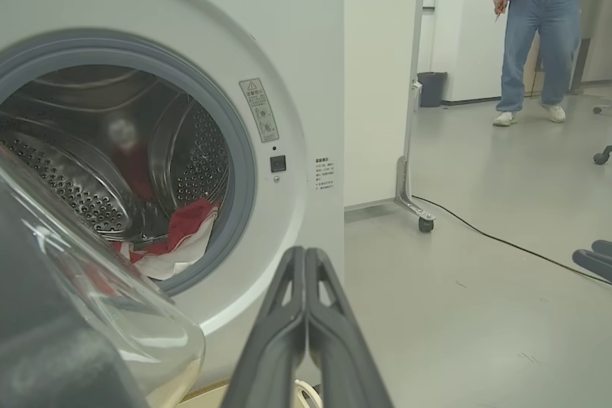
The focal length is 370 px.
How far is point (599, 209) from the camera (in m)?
1.326
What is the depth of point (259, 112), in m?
0.423
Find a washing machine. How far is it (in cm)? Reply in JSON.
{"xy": [64, 21], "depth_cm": 32.9}
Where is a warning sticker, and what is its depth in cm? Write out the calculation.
Location: (252, 88)
Opposite edges: (249, 79), (272, 139)
Span in pixels = √((272 − 249)² + (139 − 79)²) = 64 px
Physical span ≈ 7.1 cm
Distance from the camera = focal length × physical span / span in pixels = 370 × 7.1 / 64 = 41.0 cm
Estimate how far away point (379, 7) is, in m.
0.978
